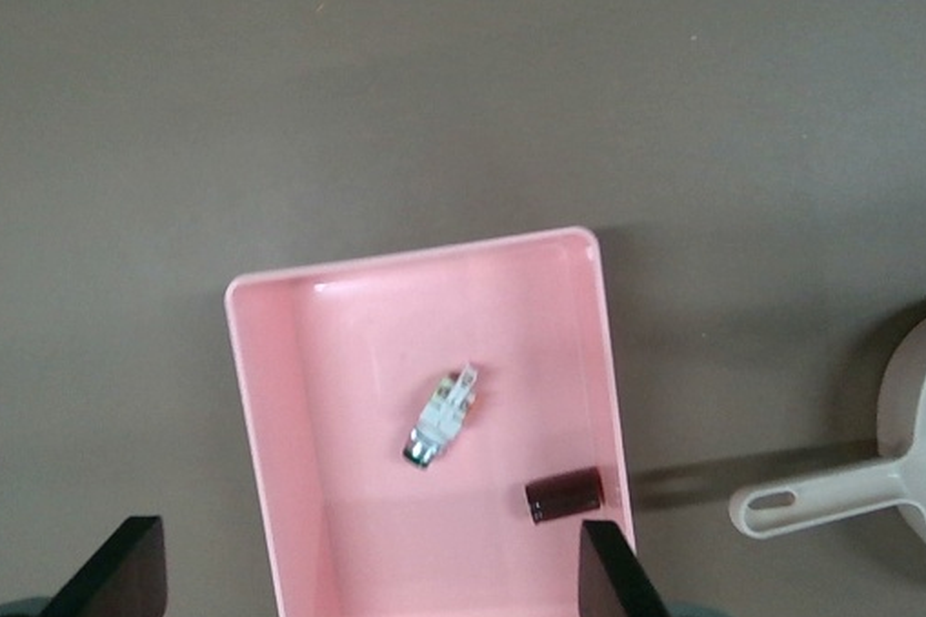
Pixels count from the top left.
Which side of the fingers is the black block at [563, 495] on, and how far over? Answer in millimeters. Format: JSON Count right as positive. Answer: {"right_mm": 117}
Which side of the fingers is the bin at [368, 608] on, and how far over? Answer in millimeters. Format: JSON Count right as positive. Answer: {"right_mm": -30}
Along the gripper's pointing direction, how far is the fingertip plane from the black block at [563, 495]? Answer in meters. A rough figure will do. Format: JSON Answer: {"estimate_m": 0.34}
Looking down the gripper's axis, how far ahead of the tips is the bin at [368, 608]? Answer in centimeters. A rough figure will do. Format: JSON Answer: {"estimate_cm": 39}
